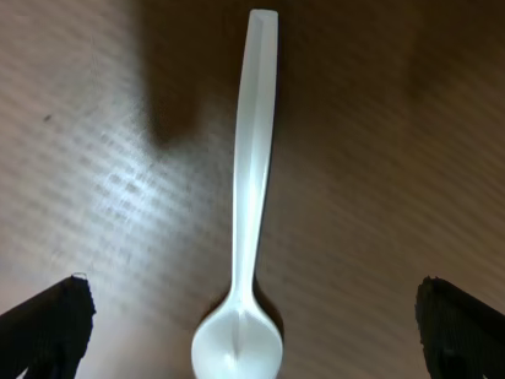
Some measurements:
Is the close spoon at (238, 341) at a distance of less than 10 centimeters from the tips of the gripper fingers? yes
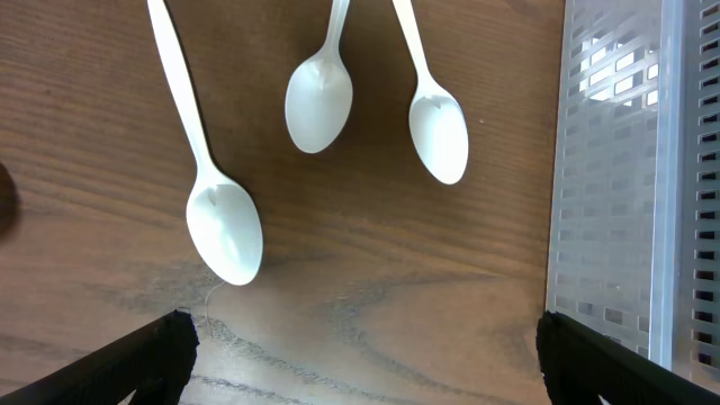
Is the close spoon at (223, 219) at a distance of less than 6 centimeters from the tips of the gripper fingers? no
